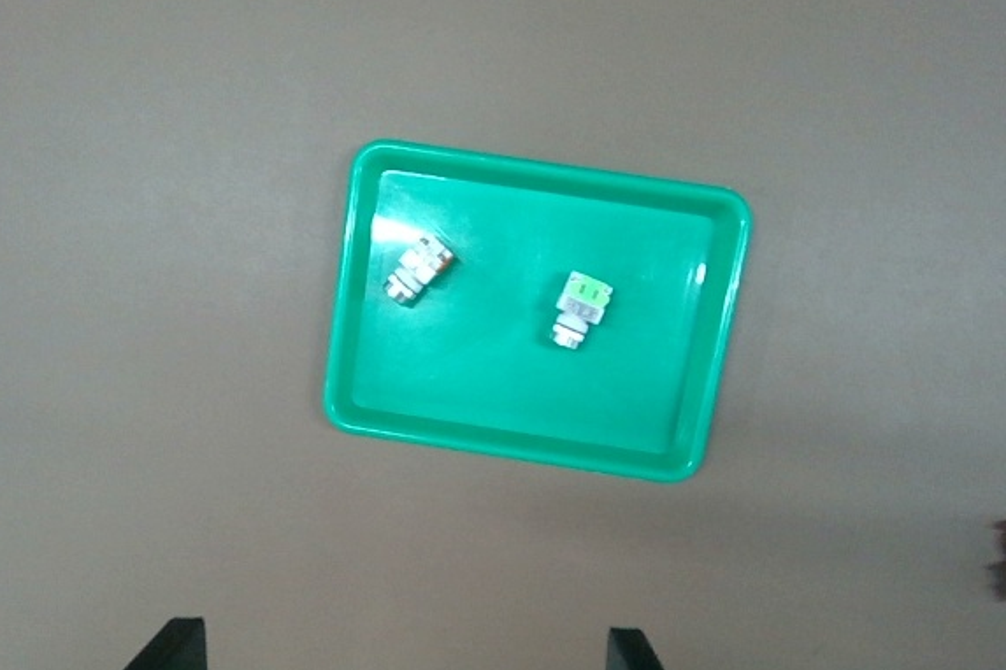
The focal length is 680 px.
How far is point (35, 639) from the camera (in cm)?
67.9
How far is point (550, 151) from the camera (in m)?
0.583
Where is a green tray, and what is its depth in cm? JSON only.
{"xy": [462, 367], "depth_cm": 61.6}
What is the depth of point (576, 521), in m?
0.634
